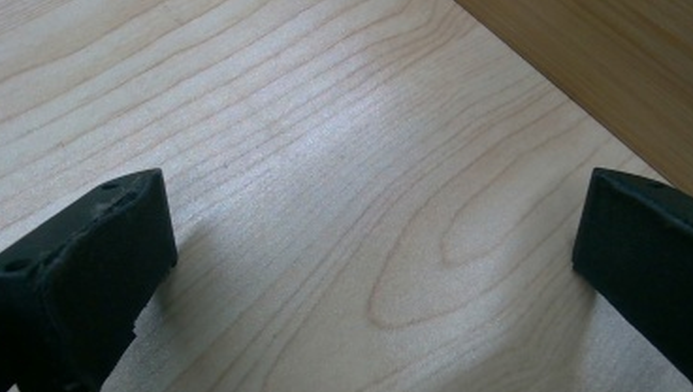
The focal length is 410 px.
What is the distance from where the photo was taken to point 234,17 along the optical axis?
0.121 meters

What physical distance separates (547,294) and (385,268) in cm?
3.7

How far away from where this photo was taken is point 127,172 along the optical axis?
0.336 feet

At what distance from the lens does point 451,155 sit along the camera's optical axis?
0.105m

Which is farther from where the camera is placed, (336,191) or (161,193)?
(336,191)

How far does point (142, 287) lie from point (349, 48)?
0.272 ft

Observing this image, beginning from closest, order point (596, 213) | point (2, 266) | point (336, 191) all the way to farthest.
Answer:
point (2, 266) → point (596, 213) → point (336, 191)

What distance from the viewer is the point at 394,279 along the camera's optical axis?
0.093 m

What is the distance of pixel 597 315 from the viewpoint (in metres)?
0.090

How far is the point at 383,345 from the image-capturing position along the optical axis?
0.087 meters

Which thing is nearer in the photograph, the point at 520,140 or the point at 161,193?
the point at 161,193

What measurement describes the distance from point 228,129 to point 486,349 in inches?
3.21

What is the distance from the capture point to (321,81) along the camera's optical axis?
113mm

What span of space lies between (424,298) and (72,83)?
0.110 meters

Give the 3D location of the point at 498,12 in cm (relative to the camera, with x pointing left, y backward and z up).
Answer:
(-4.2, -11.4, 5.1)

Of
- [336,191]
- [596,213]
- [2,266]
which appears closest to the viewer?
[2,266]

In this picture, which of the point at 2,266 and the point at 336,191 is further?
the point at 336,191

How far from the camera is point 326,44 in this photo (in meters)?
0.118

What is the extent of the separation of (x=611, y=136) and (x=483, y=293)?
5.6cm

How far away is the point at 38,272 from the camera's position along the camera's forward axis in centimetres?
5.2

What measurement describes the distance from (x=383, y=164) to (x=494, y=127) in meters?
0.032

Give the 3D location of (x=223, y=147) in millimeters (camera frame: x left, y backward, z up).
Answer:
(32, -105, 12)

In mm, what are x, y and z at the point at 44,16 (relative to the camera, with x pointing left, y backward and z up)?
(91, -121, 54)
